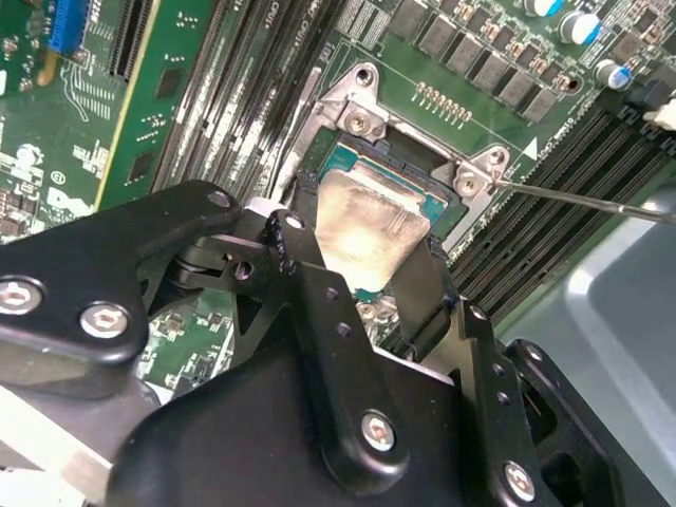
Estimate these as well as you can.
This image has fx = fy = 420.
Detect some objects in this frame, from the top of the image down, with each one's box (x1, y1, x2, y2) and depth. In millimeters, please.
blue connector: [49, 0, 89, 54], 120 mm
green motherboard: [0, 0, 676, 399], 142 mm
black memory slot: [183, 0, 278, 181], 134 mm
black memory slot: [153, 0, 243, 191], 152 mm
black memory slot: [211, 0, 311, 186], 135 mm
black memory slot: [244, 0, 346, 195], 138 mm
black memory slot: [219, 1, 337, 199], 132 mm
black memory slot: [451, 96, 671, 322], 169 mm
thin metal rod: [493, 180, 676, 225], 109 mm
grey metal panel: [501, 182, 676, 506], 157 mm
grey metal panel: [0, 380, 159, 469], 56 mm

